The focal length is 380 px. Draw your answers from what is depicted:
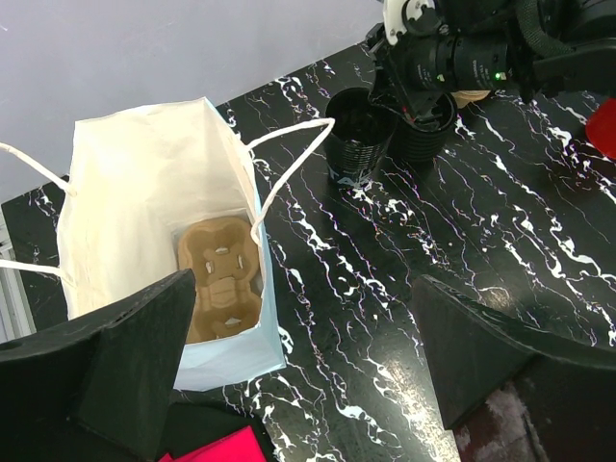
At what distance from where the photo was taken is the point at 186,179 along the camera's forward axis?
0.42m

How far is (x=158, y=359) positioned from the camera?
0.11 meters

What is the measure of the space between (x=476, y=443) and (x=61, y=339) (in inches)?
3.99

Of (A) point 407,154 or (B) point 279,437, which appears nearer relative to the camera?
(B) point 279,437

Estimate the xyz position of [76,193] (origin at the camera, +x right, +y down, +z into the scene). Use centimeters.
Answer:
(-18.1, -3.2, 28.9)

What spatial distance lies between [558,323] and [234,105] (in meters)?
0.60

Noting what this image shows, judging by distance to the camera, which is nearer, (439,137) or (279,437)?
(279,437)

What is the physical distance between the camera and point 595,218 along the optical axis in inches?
21.89

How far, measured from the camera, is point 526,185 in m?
0.58

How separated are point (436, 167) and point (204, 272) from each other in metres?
0.39

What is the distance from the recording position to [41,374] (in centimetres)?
6.3

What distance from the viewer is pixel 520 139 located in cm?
61.6

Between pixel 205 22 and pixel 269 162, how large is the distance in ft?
0.71

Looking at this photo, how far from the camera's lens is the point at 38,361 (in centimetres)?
6.2

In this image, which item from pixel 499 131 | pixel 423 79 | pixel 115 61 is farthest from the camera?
pixel 499 131

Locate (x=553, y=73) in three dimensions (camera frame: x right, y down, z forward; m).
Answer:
(0.174, -0.114, 0.263)

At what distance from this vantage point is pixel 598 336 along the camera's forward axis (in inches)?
19.26

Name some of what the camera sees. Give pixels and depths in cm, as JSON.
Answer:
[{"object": "white bag", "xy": [125, 184], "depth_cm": 37.1}]
